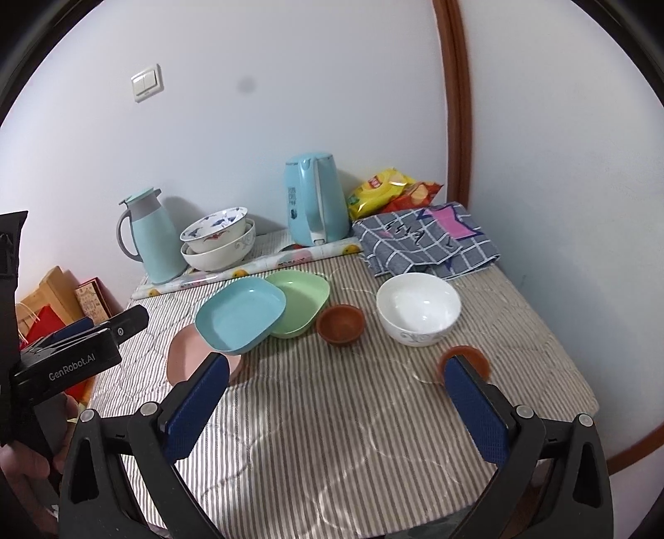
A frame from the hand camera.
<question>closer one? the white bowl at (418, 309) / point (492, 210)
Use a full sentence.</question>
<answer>In the comparison between the white bowl at (418, 309) and point (492, 210), the closer to the camera is the white bowl at (418, 309).</answer>
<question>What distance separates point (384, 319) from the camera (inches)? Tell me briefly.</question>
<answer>Point (384, 319) lies at roughly 13.2 inches from the camera.</answer>
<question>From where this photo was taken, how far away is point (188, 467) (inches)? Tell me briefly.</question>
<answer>The camera sees point (188, 467) at a depth of 9.1 inches.</answer>
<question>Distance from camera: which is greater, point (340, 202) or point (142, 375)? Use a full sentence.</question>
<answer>Between point (142, 375) and point (340, 202), the one that lies farther from the camera is point (340, 202).</answer>
